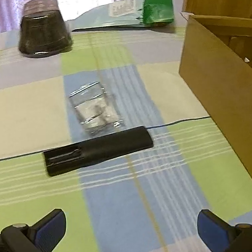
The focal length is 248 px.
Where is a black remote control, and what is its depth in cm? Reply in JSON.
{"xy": [98, 150], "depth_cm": 32.8}
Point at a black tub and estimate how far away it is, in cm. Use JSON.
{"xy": [45, 29], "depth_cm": 45.6}
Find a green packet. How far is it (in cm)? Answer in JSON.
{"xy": [135, 12], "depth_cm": 55.8}
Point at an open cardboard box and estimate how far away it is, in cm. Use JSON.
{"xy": [247, 113], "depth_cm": 30.1}
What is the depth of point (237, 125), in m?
0.331
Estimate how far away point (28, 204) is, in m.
0.283
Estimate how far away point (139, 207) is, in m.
0.292
